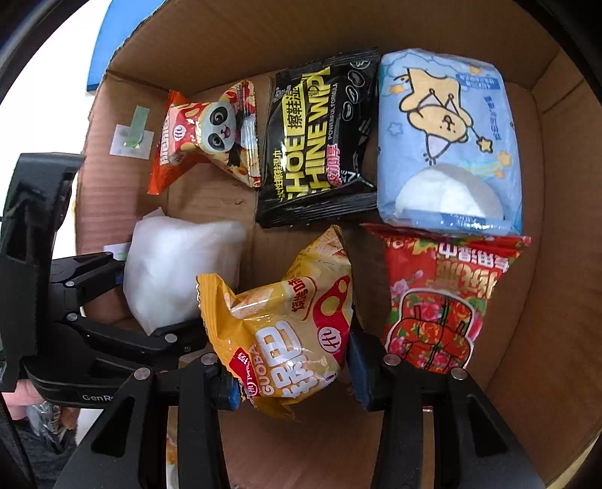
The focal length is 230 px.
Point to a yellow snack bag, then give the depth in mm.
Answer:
(286, 331), 85 mm

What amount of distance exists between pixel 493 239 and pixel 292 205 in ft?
0.342

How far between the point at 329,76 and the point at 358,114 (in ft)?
0.100

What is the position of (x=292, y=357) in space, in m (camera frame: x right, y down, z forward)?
(-0.002, 0.039, 0.082)

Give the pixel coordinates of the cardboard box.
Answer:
(527, 301)

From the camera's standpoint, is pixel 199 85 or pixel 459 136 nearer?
pixel 459 136

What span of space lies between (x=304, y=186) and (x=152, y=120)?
6.77 inches

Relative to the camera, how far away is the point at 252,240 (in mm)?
163

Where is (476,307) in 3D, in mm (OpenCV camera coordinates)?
(77, 23, 77)

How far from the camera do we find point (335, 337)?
9.2 centimetres

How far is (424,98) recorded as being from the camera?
7.2cm

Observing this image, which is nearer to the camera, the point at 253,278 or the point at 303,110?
the point at 303,110

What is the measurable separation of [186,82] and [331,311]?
225 mm

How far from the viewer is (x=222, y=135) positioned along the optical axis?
12.6cm

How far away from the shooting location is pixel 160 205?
0.647 ft

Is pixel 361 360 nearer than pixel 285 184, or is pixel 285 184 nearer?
pixel 361 360

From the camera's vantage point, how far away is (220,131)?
4.90 inches

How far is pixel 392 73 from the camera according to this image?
7.6cm

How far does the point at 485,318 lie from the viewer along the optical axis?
10.2 cm
